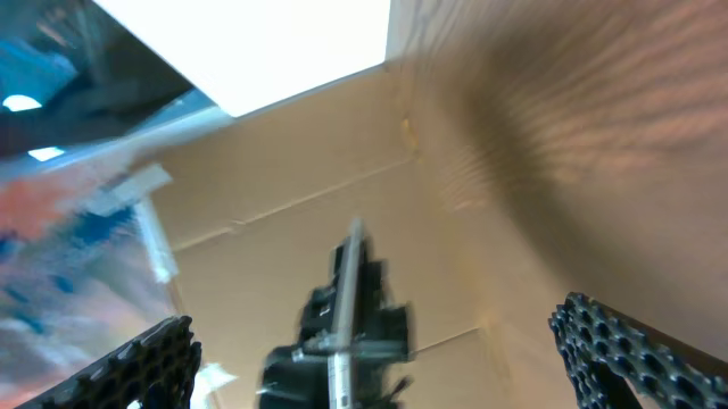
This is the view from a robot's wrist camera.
Q: What's the range from the camera to the surface at <410, 205>?
A: 76.5 centimetres.
Q: What's the distance to the surface at <237, 71> from the camera position?
A: 65.8 centimetres.
Q: For the log: distance between the surface at <237, 71> and the surface at <696, 312>?
A: 67.9 centimetres.
Q: The surface at <610, 378> — depth?
A: 6.6 centimetres.
